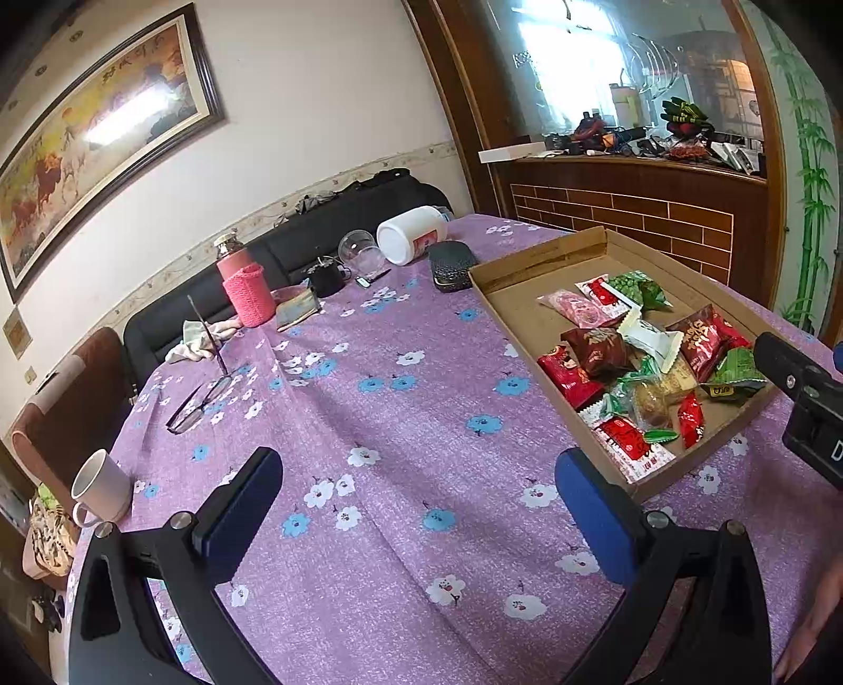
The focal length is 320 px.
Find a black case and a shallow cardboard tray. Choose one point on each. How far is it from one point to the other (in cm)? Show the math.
Black case: at (452, 264), depth ≈ 41.3 cm
Shallow cardboard tray: at (527, 253), depth ≈ 36.5 cm
Difference in the image plane ≈ 8.8 cm
Depth difference = 41.3 - 36.5 = 4.8 cm
Distance = √(difference in the image plane² + depth difference²) = √(8.8² + 4.8²) = 10.0 cm
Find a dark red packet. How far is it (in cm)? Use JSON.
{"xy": [598, 345], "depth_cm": 20.7}
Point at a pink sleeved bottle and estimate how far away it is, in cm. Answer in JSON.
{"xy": [244, 287], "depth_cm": 53.0}
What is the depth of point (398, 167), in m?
1.612
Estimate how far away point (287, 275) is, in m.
1.401
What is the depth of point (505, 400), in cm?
24.4
